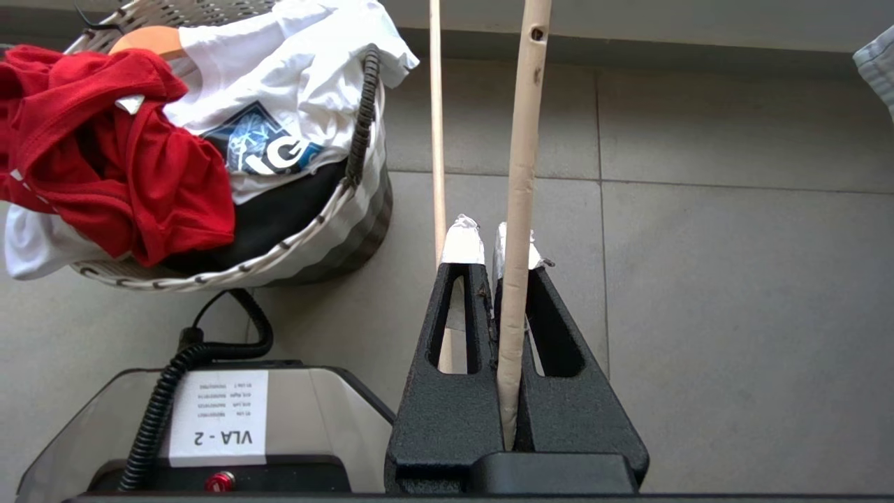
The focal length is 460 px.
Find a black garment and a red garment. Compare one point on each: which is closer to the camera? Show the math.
Black garment: at (281, 212), depth ≈ 46.0 cm
Red garment: at (100, 166), depth ≈ 39.0 cm
Compare the depths: 39.0 < 46.0
Closer to the camera: red garment
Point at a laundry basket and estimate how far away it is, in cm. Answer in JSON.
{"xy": [299, 256], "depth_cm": 46.5}
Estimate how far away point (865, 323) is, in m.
0.771
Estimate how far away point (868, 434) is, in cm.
73.2
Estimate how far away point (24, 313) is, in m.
0.740
